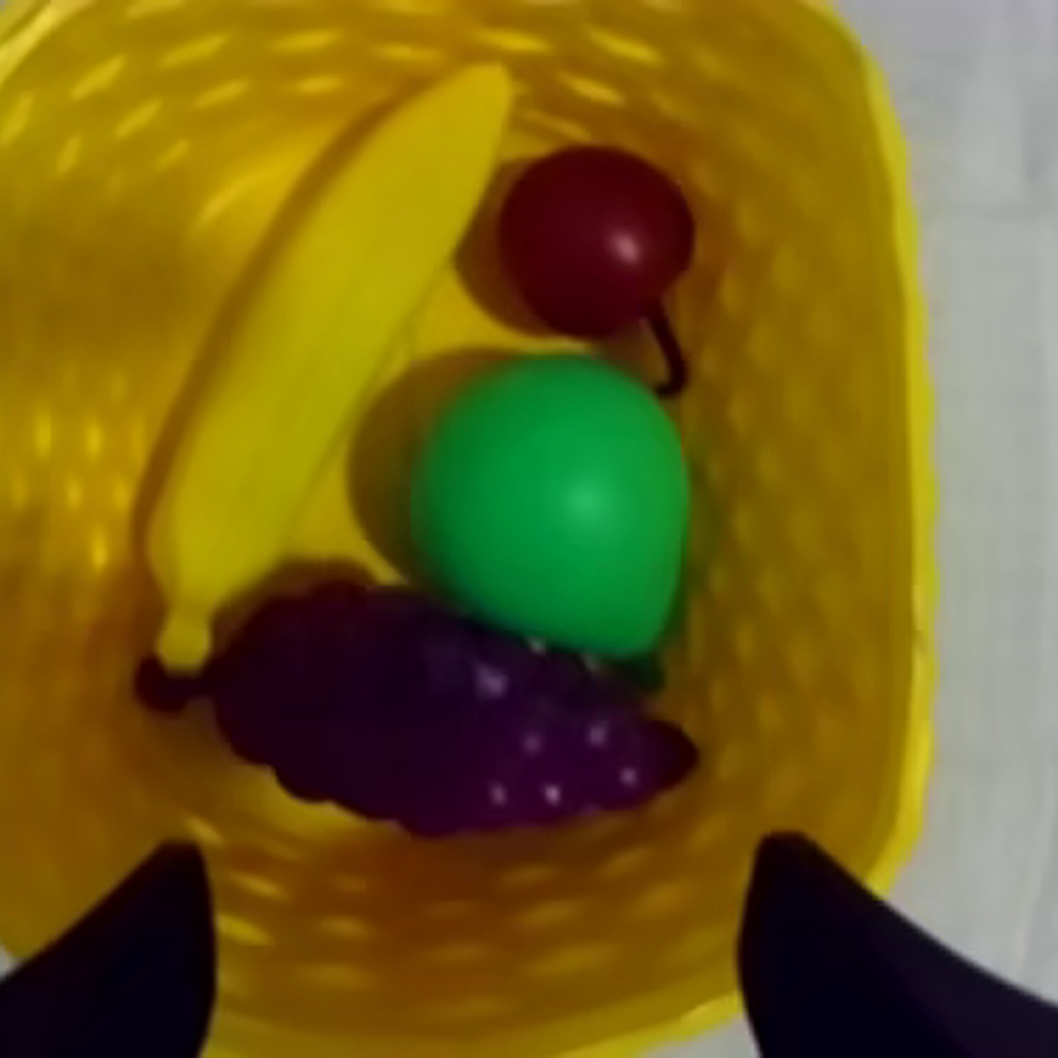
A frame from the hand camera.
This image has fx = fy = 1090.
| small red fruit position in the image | (597, 237) |
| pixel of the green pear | (555, 507) |
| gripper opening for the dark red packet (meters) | no dark red packet in this image |
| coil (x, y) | coil not found |
